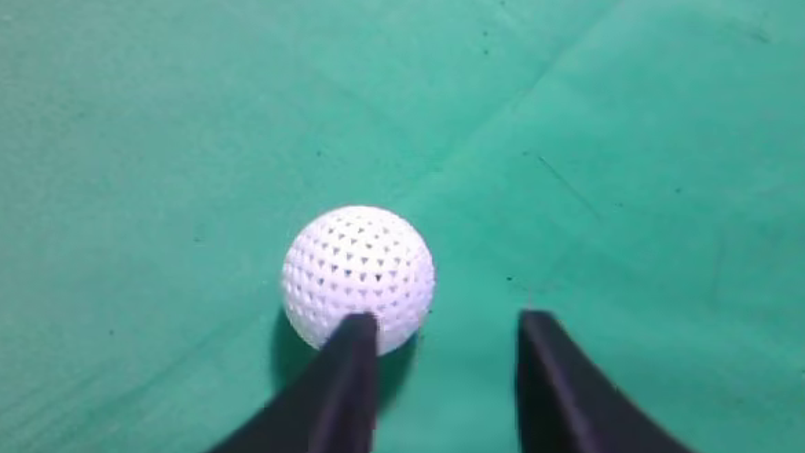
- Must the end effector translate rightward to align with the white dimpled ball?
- no
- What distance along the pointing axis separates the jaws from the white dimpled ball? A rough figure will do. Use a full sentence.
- In the pointing direction, the distance still to close between the jaws and the white dimpled ball is 48 mm.
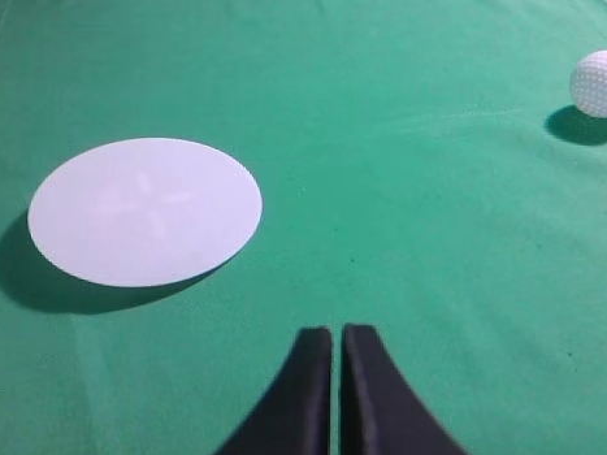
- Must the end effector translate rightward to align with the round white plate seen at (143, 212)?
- no
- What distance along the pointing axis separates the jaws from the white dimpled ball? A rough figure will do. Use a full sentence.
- In the pointing direction, the distance still to close between the jaws and the white dimpled ball is 273 mm.
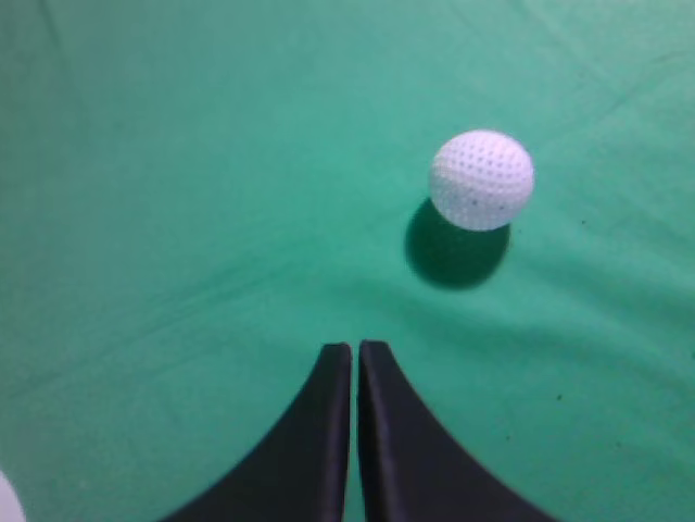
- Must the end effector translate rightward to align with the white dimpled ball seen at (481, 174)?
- yes
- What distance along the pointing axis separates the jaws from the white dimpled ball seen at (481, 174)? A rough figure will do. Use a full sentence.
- In the pointing direction, the distance still to close between the jaws and the white dimpled ball seen at (481, 174) is 96 mm.
